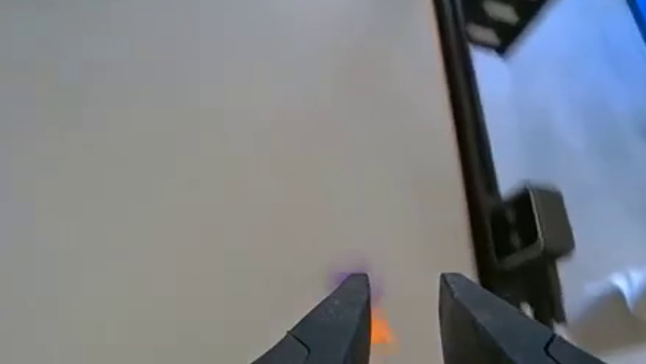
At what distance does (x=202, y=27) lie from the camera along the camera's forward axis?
0.338 m

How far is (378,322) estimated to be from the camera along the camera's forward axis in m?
0.258

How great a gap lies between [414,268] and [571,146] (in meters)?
1.585

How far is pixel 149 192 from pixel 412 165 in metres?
0.169

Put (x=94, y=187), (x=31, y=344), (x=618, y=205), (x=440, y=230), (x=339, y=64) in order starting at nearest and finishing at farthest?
1. (x=31, y=344)
2. (x=94, y=187)
3. (x=440, y=230)
4. (x=339, y=64)
5. (x=618, y=205)

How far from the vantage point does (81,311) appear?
22.5 cm

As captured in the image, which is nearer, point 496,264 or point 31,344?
point 31,344

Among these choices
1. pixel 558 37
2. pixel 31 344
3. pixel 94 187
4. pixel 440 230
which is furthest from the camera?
pixel 558 37

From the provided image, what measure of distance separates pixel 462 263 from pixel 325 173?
4.06 inches

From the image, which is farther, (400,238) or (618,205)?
(618,205)

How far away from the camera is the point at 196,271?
0.816 feet

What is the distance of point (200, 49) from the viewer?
1.076ft

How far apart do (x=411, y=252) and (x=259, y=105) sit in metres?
0.136

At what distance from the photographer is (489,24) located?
0.658m

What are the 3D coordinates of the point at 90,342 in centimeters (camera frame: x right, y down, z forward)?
(-10.6, 7.4, 21.8)

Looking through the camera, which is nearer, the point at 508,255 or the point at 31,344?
the point at 31,344

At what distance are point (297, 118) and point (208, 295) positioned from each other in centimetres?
13.3

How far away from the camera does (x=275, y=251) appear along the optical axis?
0.266m

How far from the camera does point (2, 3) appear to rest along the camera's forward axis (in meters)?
0.302

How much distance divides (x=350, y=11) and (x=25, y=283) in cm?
29.6

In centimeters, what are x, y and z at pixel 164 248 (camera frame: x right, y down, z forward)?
(-8.3, 3.5, 25.1)

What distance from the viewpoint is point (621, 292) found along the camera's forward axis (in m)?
0.932

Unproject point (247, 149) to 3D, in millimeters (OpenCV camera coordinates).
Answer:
(-45, -19, 297)
